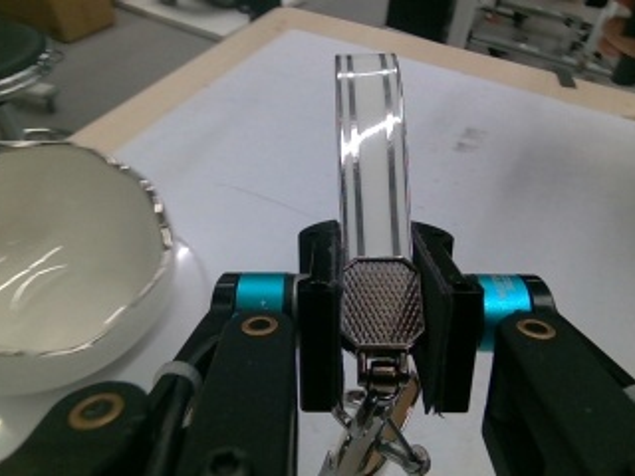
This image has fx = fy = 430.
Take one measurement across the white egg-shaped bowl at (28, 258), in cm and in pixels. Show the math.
True size ≈ 13.0 cm
Edge pixels: (42, 141), (42, 389)
Size in pixels = 389 − 141 = 248 px
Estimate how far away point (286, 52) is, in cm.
57.3
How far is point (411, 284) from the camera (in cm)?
9.0
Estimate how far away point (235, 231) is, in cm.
35.2
